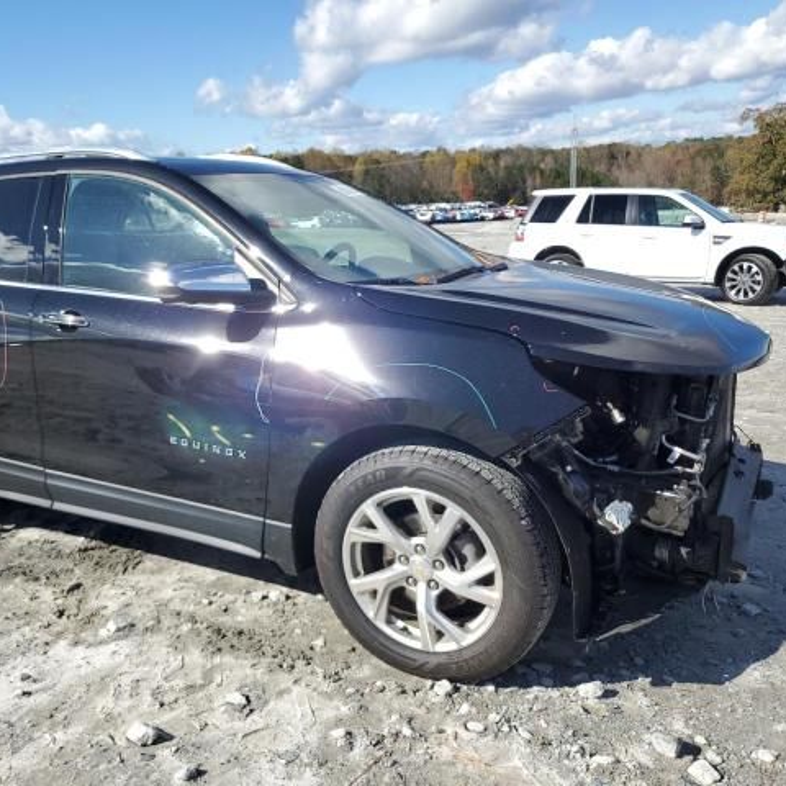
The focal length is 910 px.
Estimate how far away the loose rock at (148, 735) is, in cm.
291.0
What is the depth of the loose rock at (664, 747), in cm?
281.1
